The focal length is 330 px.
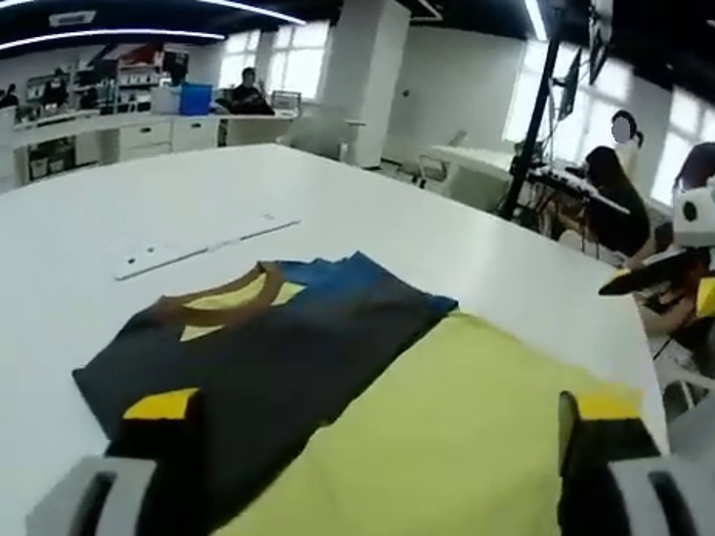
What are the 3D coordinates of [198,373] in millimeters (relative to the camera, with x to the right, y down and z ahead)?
(-116, 76, 208)

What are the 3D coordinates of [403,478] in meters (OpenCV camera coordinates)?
(0.026, 0.127, 0.165)

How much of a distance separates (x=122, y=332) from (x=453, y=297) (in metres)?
0.347

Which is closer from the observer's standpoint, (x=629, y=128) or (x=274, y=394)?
(x=274, y=394)

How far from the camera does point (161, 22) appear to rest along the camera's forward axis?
13.213 ft

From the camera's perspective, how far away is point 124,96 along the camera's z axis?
4334 mm

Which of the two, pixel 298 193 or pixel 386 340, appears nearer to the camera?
pixel 386 340

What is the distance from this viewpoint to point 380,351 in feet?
0.850

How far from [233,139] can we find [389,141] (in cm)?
312.4

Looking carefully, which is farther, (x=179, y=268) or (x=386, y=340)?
(x=179, y=268)

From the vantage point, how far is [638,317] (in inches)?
15.35

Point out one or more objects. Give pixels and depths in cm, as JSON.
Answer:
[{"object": "folded dark garment", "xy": [275, 348], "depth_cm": 24.6}, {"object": "thin white strip", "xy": [203, 244], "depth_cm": 38.1}, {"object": "yellow-green template cloth", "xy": [445, 471], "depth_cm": 17.0}]

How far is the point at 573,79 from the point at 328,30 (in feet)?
16.167

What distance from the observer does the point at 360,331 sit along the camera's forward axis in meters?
0.279

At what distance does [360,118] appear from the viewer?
3.814 meters

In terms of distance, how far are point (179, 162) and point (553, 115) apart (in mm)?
1010

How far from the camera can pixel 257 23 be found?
197.01 inches

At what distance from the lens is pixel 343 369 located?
0.778 feet
